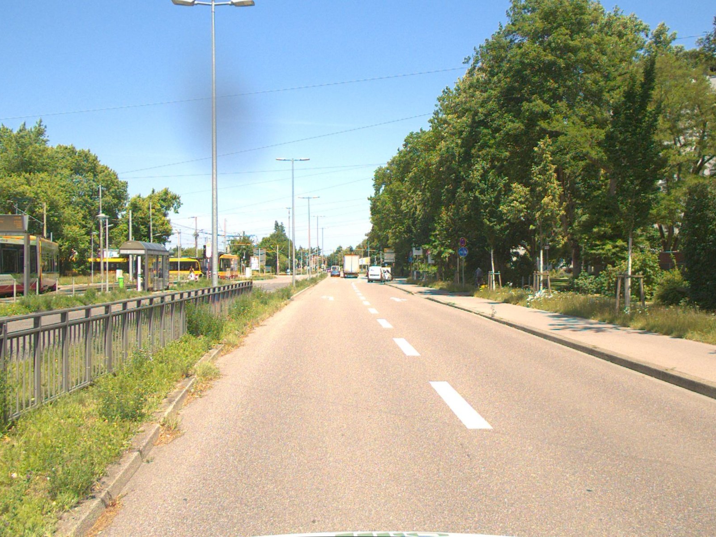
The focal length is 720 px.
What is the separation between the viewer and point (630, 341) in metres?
14.3

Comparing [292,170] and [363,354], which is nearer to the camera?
[363,354]

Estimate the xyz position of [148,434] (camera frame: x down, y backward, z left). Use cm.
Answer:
(134, -614, 178)

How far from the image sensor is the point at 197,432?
6687 millimetres

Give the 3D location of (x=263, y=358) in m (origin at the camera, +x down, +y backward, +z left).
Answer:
(1.44, -12.17, 1.60)

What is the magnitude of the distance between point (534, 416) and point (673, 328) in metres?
9.87

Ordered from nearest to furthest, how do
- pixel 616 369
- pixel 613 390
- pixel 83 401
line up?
1. pixel 83 401
2. pixel 613 390
3. pixel 616 369

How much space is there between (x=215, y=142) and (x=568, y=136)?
20.6 meters

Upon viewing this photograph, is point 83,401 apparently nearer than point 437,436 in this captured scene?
No

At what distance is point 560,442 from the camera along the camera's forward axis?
21.5 ft

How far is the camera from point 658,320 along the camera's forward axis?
17200mm

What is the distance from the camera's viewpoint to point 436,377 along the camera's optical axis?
1028 cm

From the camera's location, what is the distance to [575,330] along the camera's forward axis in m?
16.9

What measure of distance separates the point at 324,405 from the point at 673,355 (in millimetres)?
6864

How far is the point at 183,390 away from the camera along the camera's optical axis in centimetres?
838

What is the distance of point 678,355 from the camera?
1206 cm

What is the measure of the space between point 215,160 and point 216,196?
38.3 inches

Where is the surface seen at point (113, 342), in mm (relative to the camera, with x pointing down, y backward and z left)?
(881, -9036, 3057)

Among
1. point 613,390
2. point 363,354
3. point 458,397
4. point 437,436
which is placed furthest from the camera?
point 363,354

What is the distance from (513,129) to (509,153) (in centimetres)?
127

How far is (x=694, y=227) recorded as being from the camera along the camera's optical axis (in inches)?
932

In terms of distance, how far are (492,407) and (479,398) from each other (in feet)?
1.97
